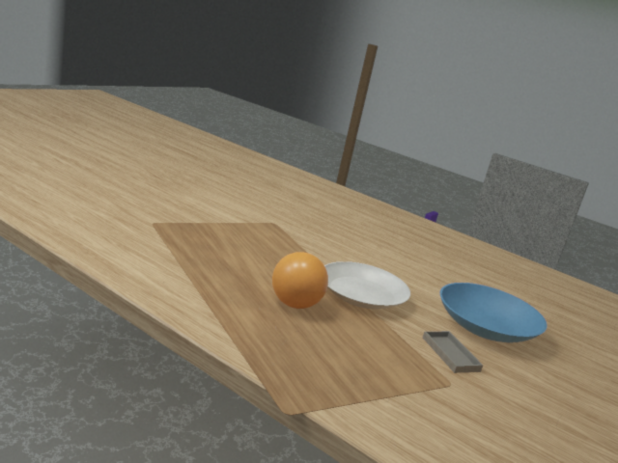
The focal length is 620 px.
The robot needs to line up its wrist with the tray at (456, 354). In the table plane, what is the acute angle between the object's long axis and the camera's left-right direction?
70 deg

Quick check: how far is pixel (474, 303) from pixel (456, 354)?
6.2 inches

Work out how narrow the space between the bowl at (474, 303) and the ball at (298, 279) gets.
6.5 inches

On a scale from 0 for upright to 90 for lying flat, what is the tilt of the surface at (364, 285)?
90 deg

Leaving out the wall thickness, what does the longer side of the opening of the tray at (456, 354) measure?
2.9 inches

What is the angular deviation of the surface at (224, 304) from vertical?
90 deg

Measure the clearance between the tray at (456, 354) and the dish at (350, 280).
2.1 inches

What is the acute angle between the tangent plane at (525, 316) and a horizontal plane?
47 deg

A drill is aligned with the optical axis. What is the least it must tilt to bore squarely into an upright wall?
20 deg

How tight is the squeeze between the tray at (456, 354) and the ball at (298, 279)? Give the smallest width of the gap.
5.3 inches

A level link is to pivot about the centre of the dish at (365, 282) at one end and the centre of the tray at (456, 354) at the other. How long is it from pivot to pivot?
6.3 inches

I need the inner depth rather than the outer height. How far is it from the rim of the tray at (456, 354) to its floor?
0.3 inches

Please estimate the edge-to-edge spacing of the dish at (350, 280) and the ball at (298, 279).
0.7 inches

